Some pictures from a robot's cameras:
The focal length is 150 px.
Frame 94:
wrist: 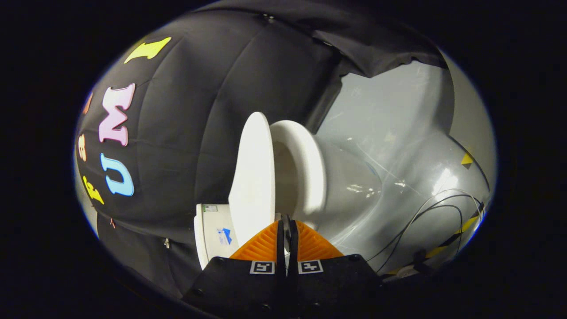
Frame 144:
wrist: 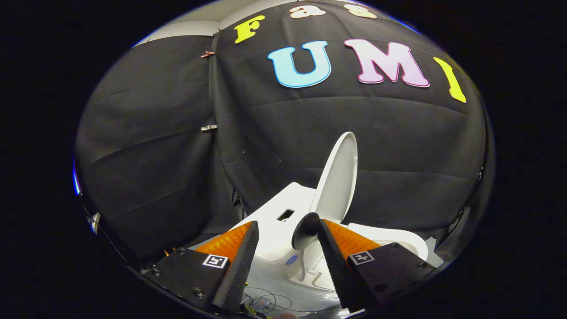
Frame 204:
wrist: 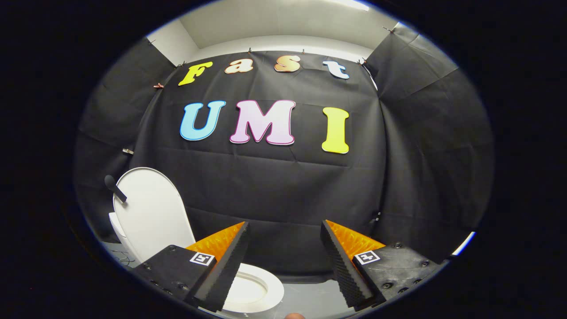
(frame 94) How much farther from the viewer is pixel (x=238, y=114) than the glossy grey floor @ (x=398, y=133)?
It's 8.9 inches farther away.

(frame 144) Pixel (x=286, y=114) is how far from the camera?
Somewhere near 26.0 inches.

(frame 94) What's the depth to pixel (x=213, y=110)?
The depth is 18.1 inches.

